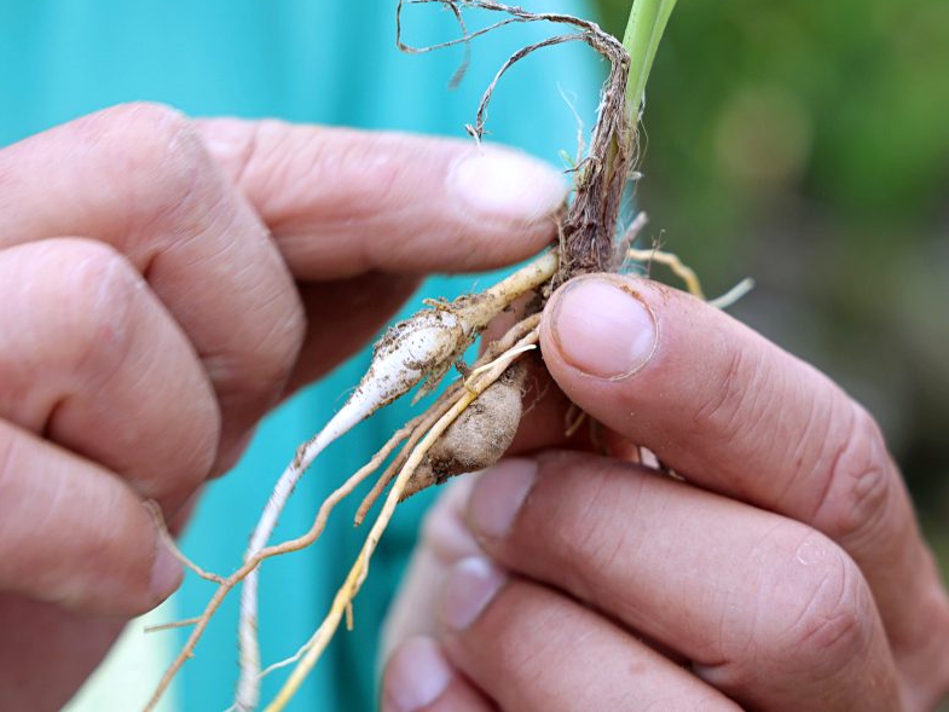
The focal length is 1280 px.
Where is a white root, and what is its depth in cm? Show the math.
Location: (369, 395)
Opposite edges: (235, 704), (550, 250)
Apparent size = √((550 - 235)² + (704 - 250)²) = 553 px
True size ≈ 6.3 cm
Distance = focal length · true size / apparent size = 1280 · 6.3 / 553 = 14.6 cm
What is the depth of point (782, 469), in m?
0.143
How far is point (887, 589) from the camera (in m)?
0.155
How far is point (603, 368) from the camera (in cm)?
13.5
